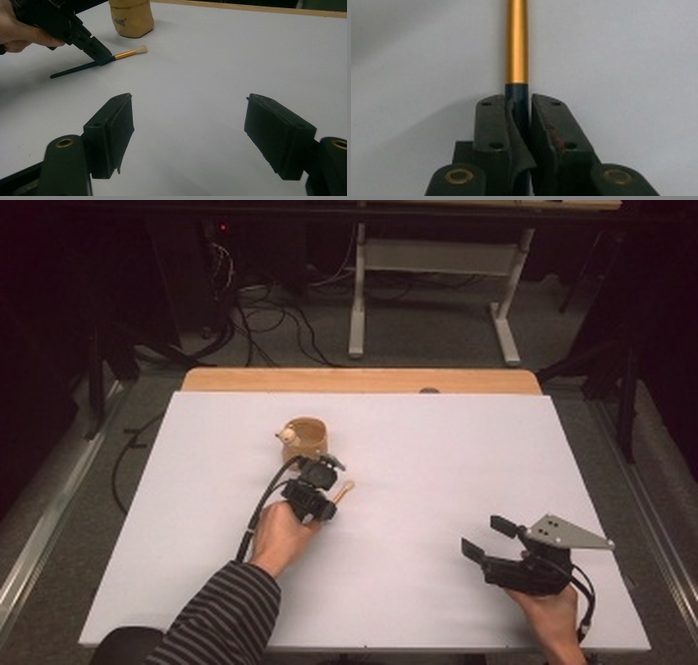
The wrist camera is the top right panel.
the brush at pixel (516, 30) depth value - 11 centimetres
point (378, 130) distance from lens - 10 centimetres
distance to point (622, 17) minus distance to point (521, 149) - 4 centimetres
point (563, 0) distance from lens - 12 centimetres
